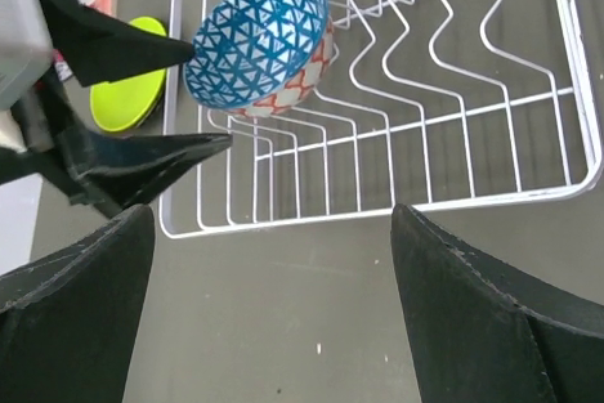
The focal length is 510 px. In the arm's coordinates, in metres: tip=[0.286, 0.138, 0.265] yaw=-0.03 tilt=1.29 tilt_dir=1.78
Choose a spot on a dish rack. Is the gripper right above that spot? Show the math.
Dish rack: at (452, 103)
Going straight down, the gripper lands at: (514, 271)
Offset right in the image ≈ -0.026 m
Offset up in the image ≈ 0.124 m
Image right, in the arm's axes = (cos(yaw), sin(yaw)) = (cos(-0.03), sin(-0.03)) = (1.000, -0.030)
Image up, in the arm's axes = (-sin(yaw), cos(yaw)) = (0.030, 1.000)
Move = offset right * image right + offset up * image up = -0.026 * (1.000, -0.030) + 0.124 * (0.030, 1.000) = (-0.022, 0.125) m
Goal = tip + move = (0.286, 0.138) + (-0.022, 0.125) = (0.264, 0.263) m
Length of the move = sqrt((-0.022)^2 + 0.125^2) = 0.127 m
Lined up (within 0.02 m)? 0.127 >= 0.02, so no
